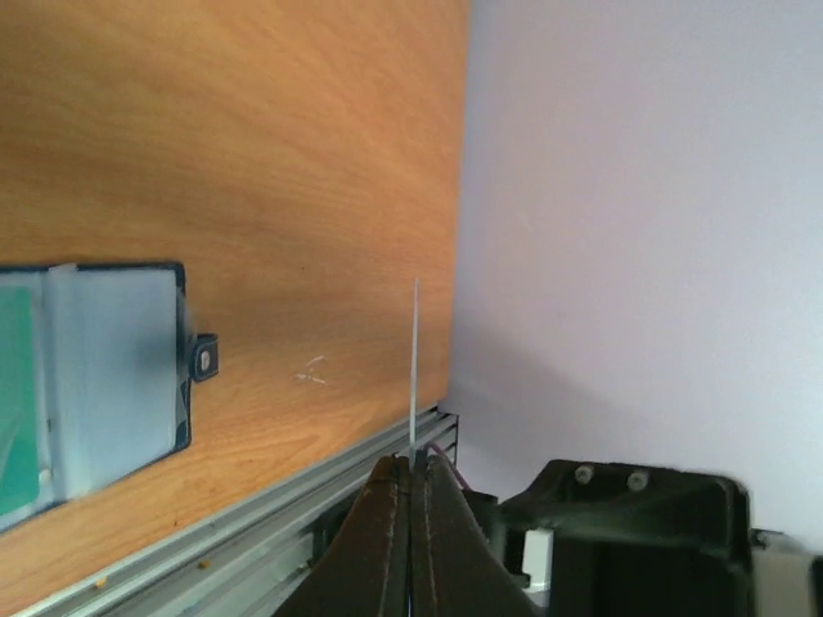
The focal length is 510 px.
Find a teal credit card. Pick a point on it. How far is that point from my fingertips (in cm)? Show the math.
Where the fingertips would meet: pixel (410, 483), depth ≈ 9.5 cm
Teal credit card: pixel (18, 314), depth ≈ 18.8 cm
Forward = object depth - fingertip depth = 18.8 - 9.5 = 9.3 cm
Right of the fingertips ≈ -14.7 cm
Down from the fingertips ≈ -3.0 cm
Distance = sqrt(forward^2 + right^2 + down^2) = sqrt(9.3^2 + (-14.7)^2 + (-3.0)^2) = 17.7 cm
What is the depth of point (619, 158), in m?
0.701
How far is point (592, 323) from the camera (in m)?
0.714
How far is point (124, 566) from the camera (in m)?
0.248
